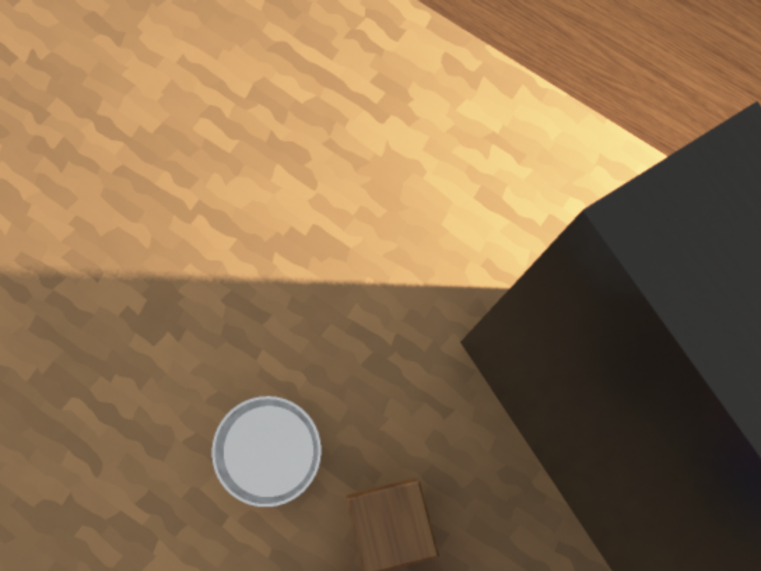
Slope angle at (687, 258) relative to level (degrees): 0
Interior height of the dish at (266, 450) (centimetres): 0.9
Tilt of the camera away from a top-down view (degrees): 14
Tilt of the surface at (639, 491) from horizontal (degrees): 90
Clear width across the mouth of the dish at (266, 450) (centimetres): 5.6
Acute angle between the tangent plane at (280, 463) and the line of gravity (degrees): 90
